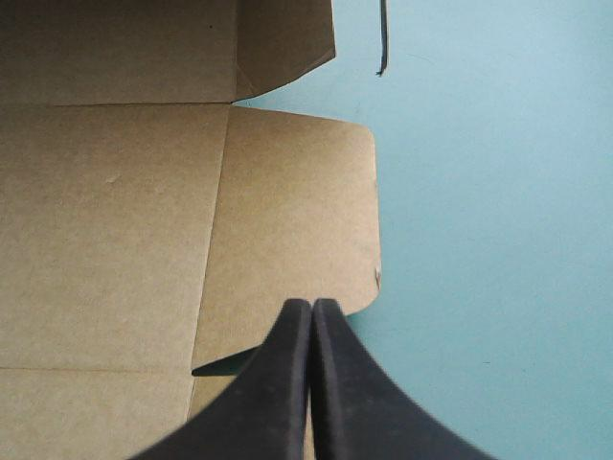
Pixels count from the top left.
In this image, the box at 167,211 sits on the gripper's left.
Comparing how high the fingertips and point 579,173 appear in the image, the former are lower.
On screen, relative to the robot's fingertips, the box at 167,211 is higher.
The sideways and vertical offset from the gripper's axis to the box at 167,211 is 9.3 cm left and 4.0 cm down.
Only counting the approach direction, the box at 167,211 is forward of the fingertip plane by 18.9 cm.
